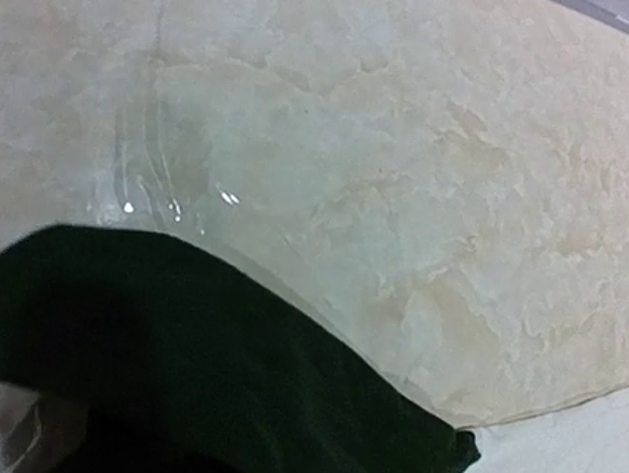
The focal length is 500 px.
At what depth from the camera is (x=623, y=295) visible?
0.302 meters

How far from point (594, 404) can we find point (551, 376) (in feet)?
0.165

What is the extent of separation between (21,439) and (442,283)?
0.639ft

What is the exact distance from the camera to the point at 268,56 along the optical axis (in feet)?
0.712

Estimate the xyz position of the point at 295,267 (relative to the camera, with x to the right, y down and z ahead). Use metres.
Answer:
(-0.008, 0.013, 0.205)

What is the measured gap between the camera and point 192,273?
181mm

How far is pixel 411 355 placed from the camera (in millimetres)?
222

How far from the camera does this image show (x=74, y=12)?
183 millimetres

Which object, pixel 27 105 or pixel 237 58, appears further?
pixel 237 58

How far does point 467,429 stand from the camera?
22.9 cm

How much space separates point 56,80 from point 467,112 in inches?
8.12

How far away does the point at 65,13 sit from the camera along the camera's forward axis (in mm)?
181

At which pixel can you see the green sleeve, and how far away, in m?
[189, 372], 0.163 m

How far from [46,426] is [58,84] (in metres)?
0.132

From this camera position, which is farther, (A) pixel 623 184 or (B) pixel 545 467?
(A) pixel 623 184

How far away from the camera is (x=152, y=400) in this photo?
0.506 feet

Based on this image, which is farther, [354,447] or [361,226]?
[361,226]

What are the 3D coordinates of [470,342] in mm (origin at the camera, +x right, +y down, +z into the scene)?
(78, 52, 237)
